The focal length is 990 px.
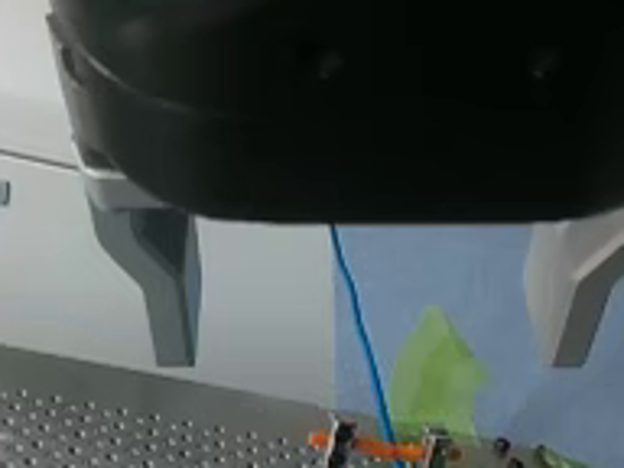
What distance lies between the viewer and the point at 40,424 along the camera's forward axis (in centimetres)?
54.7

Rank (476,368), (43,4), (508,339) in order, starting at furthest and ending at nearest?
(43,4)
(508,339)
(476,368)

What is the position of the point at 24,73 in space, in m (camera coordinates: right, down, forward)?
(-0.373, -0.208, 1.295)

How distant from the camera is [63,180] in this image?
1.067m

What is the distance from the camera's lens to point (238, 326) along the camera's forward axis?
3.691ft

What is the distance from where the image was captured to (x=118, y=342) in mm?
1118

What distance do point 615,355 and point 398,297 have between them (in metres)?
0.213

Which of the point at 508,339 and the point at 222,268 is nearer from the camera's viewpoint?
the point at 508,339

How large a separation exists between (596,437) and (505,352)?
0.119m

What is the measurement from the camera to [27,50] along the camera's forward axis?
128.9 cm

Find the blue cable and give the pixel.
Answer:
[355,313]

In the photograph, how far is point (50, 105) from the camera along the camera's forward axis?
50.84 inches

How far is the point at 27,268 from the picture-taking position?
3.566 feet

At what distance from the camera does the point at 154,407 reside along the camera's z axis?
60.2 cm

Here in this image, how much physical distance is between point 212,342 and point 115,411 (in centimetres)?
54.5

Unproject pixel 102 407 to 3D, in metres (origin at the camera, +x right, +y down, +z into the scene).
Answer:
(-0.126, 0.104, 0.584)

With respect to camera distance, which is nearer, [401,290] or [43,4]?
[401,290]

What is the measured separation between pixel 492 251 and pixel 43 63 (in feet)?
2.103
